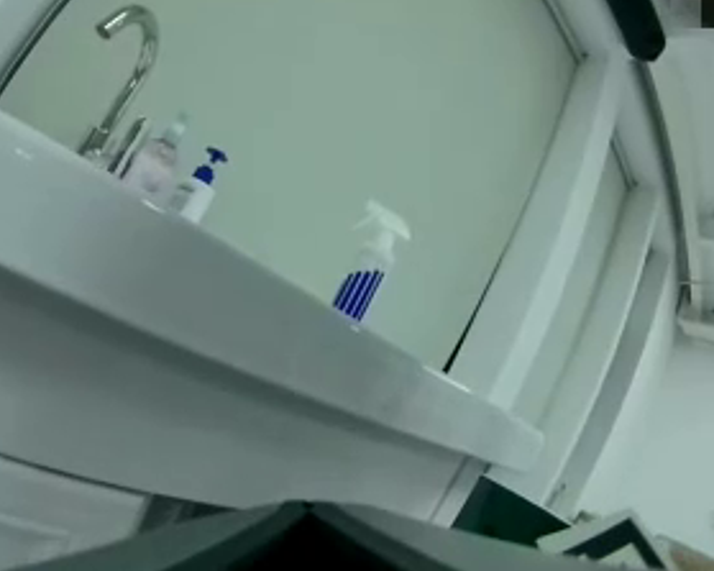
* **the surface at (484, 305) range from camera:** 1479 millimetres
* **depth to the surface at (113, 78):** 628 millimetres
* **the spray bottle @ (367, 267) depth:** 613 millimetres
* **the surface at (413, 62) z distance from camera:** 1073 millimetres
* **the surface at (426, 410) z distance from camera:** 252 millimetres
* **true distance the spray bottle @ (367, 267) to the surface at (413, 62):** 796 millimetres
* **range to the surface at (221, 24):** 736 millimetres
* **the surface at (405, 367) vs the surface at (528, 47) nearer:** The surface at (405, 367)
